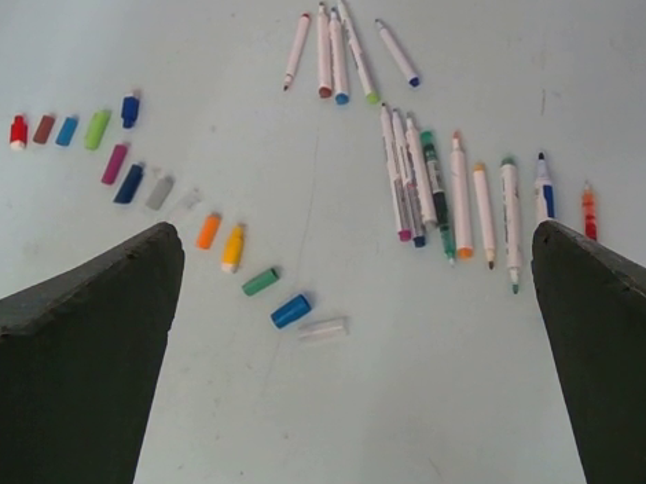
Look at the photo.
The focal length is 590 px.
how far is the dark blue cap @ (294, 307) off the gripper centerline, left or right, in millimetres? Left: 52mm
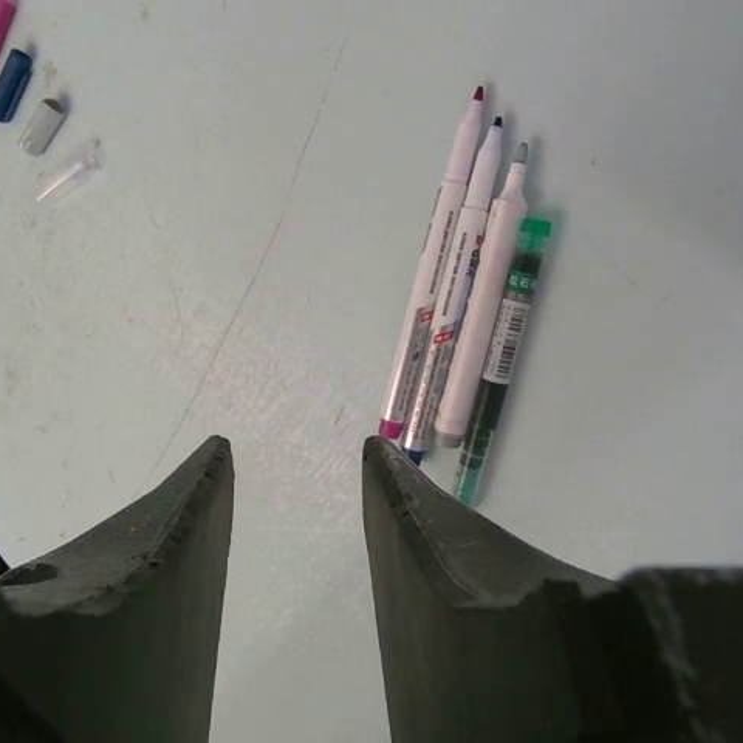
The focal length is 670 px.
how far is the green-ended pen off the gripper centerline, left or right, in millimetres? Right: 79mm
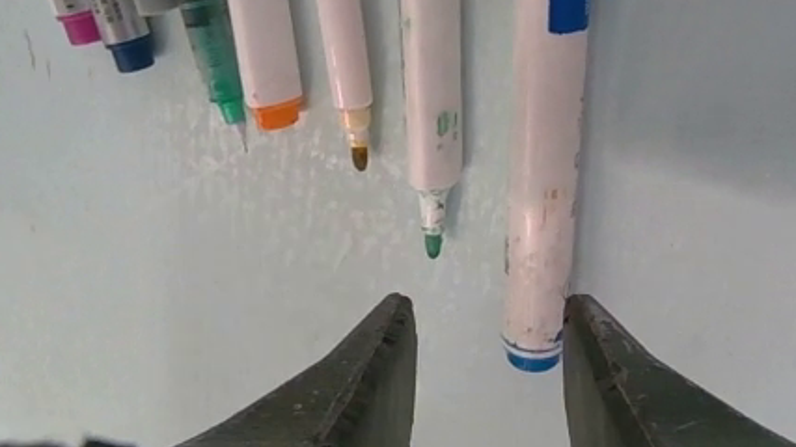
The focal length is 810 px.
how far is the dark blue cap @ (135, 54) off the gripper centerline, left or right, in millimetres? Left: 83mm
